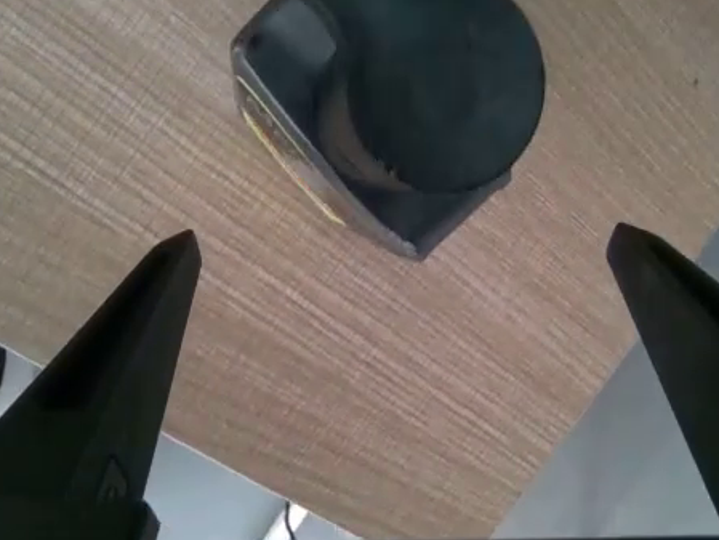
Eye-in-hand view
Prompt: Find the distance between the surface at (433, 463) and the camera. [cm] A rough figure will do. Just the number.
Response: 23

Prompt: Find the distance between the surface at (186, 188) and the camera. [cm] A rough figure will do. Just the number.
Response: 19

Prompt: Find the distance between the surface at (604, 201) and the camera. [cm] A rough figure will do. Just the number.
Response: 23

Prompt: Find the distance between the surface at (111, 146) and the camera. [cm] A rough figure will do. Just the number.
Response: 18

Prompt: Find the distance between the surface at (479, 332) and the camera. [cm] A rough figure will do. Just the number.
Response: 23

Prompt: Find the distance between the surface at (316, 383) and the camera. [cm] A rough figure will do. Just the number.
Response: 21

